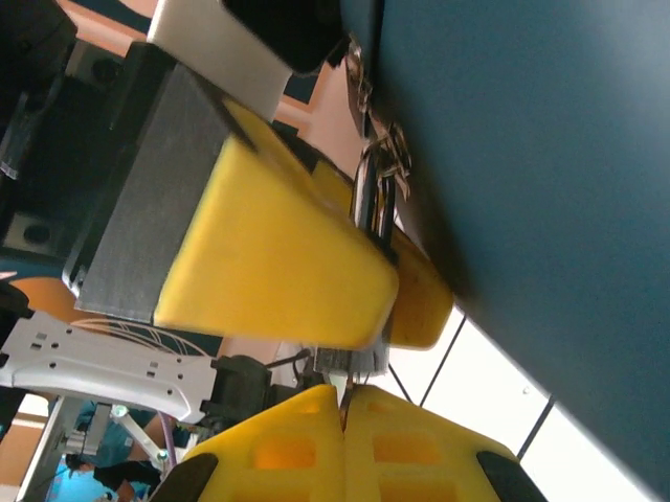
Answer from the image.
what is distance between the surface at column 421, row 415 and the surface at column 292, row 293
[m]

0.03m

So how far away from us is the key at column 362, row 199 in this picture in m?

0.08m

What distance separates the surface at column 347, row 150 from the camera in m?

0.71m

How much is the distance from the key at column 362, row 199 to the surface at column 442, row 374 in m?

0.27m

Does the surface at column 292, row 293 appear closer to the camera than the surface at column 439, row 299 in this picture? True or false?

true

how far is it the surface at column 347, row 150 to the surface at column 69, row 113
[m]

0.64m

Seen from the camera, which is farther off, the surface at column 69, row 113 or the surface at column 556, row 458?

the surface at column 556, row 458

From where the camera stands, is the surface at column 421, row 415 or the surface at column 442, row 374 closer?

the surface at column 421, row 415

